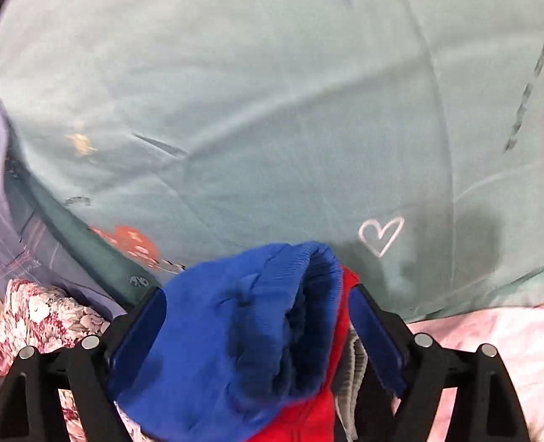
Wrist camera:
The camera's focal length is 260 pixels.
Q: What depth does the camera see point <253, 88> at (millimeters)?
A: Maybe 167 millimeters.
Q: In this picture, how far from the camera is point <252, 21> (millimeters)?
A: 134 millimeters, roughly.
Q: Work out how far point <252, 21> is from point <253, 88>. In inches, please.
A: Around 2.0 inches, point to point.
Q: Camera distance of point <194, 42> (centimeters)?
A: I'd estimate 14.8 centimeters.
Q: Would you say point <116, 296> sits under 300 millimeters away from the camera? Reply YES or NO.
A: NO
